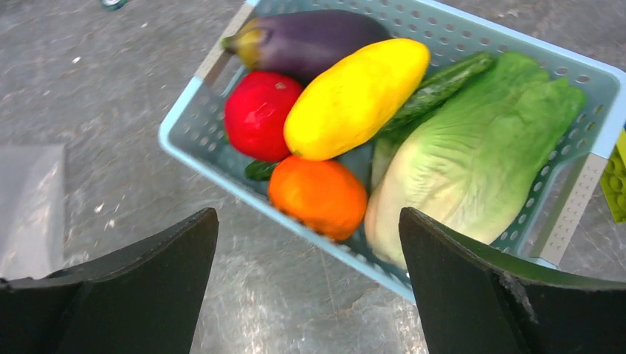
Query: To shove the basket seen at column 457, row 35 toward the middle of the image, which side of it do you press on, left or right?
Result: right
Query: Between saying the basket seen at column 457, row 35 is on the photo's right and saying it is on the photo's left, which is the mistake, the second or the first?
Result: the second
